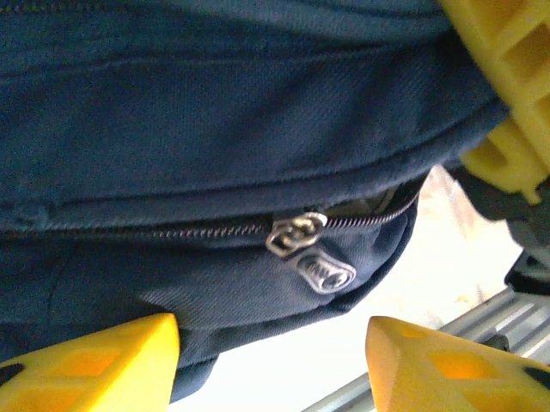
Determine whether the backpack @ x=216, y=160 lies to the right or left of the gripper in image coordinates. Left
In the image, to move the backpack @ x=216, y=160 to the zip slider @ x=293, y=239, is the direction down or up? Down
